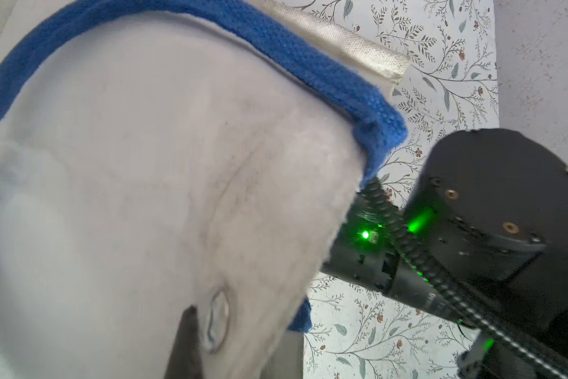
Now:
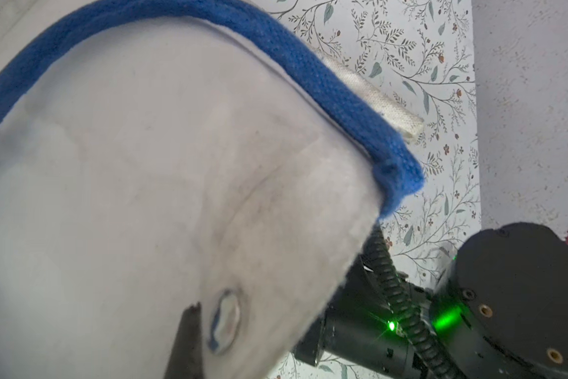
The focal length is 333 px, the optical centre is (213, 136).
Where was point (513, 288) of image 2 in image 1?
moved
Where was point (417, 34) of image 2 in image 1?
[437, 31]
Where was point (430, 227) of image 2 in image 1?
hidden
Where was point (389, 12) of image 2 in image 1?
[409, 9]
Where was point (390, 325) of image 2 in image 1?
moved
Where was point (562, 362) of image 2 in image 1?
moved
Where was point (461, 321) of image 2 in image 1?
moved
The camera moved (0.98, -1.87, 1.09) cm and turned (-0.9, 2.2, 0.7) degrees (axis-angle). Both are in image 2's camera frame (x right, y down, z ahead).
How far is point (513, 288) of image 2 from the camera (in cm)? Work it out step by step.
In image 1: it moved, so can't triangulate
Depth ~ 15.7 cm
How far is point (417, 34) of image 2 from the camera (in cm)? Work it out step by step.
In image 1: (437, 31)
Lens distortion: small, but non-square pixels can throw off triangulation
Depth ~ 53.7 cm
